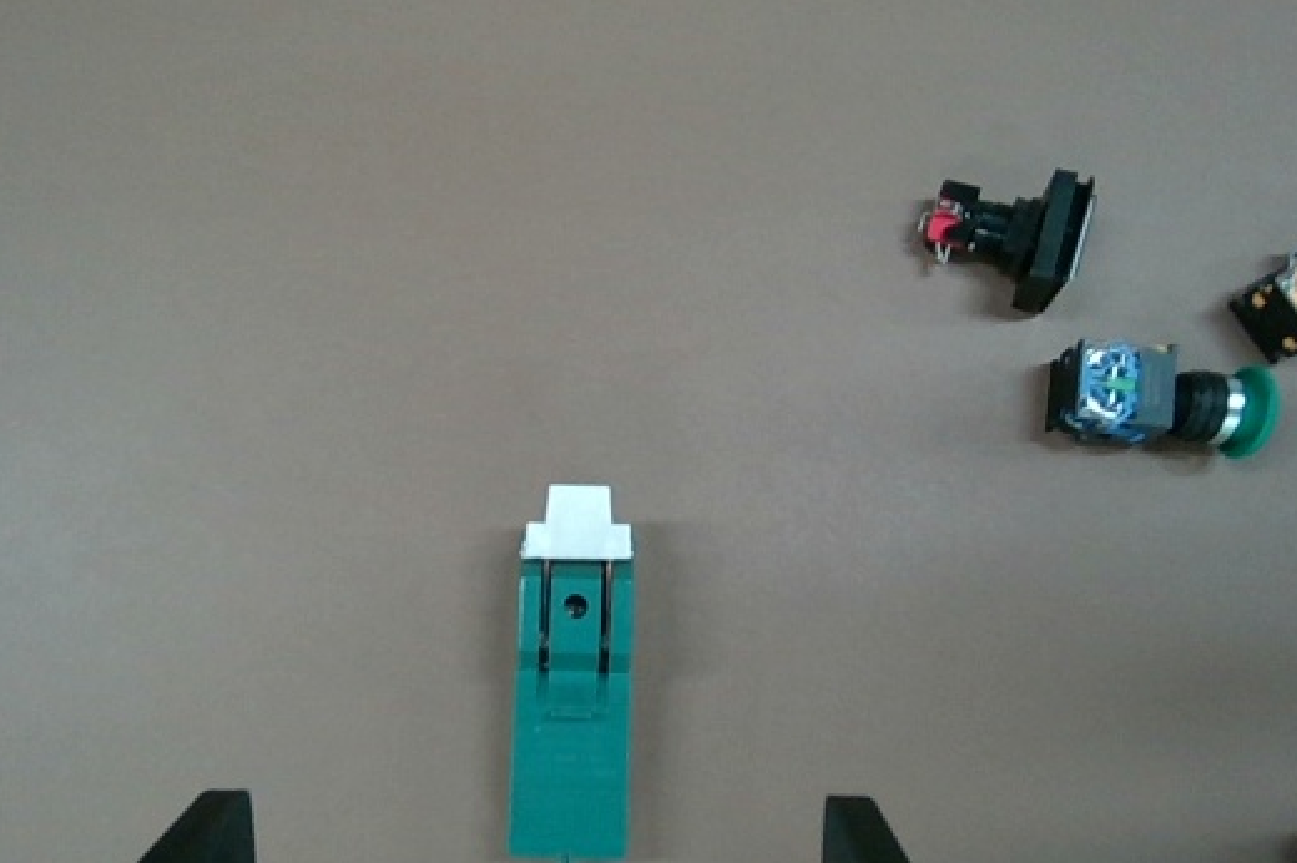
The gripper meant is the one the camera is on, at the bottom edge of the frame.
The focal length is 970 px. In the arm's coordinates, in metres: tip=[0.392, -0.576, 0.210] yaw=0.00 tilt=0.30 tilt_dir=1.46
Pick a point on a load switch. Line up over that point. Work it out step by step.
Load switch: at (574, 699)
Spot straight below the gripper: (556, 764)
Offset right in the picture ≈ 0.007 m
Offset up in the picture ≈ 0.023 m
Picture right, in the arm's axes = (cos(yaw), sin(yaw)) = (cos(0.00), sin(0.00)) = (1.000, 0.000)
Picture up, in the arm's axes = (-sin(yaw), cos(yaw)) = (0.000, 1.000)
Move = offset right × picture right + offset up × picture up = 0.007 × (1.000, 0.000) + 0.023 × (0.000, 1.000) = (0.007, 0.023) m
Goal = tip + move = (0.392, -0.576) + (0.007, 0.023) = (0.399, -0.553) m
Length of the move = √(0.007² + 0.023²) = 0.024 m
Already lined up (within 0.02 m)? 0.024 ≥ 0.02, so no
